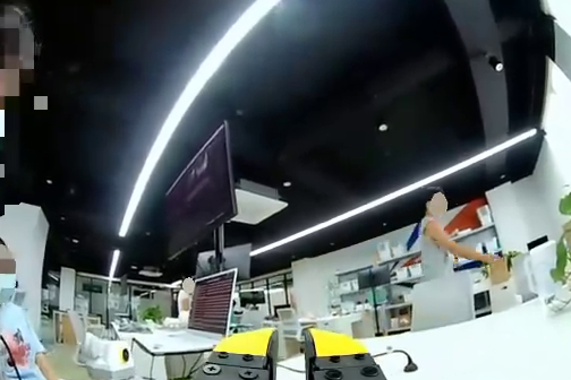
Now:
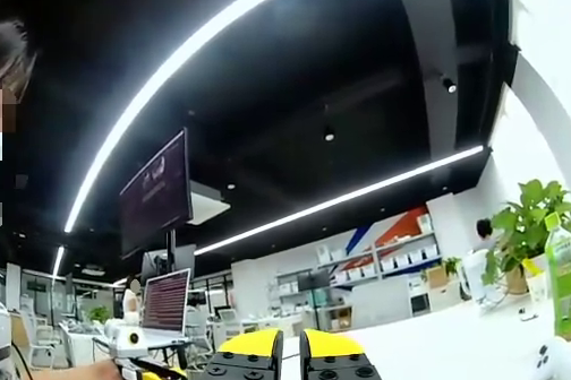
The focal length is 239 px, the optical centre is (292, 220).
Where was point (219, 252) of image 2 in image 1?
[278, 251]
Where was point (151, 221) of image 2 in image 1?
[196, 221]
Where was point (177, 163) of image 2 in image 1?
[220, 160]
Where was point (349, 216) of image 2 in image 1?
[408, 210]
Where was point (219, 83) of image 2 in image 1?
[262, 80]
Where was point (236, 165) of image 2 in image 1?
[290, 162]
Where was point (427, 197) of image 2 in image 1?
[486, 187]
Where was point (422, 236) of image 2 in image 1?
[482, 229]
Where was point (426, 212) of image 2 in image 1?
[485, 203]
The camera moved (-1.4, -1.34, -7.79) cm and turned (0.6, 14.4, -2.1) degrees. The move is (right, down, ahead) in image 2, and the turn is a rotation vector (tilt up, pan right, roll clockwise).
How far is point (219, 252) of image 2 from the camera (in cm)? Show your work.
Same point in image 1: (278, 251)
Lens distortion: small
Without the rotation = (278, 251) rotated by (-0.6, -14.4, 2.1) degrees = (214, 253)
Parallax in x = 214 - 219 = -5 px, too small to triangulate
Depth by eye ≈ 559.8 cm
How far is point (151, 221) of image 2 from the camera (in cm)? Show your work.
Same point in image 1: (196, 221)
Lens distortion: too large to triangulate
Depth by eye ≈ 79.3 cm
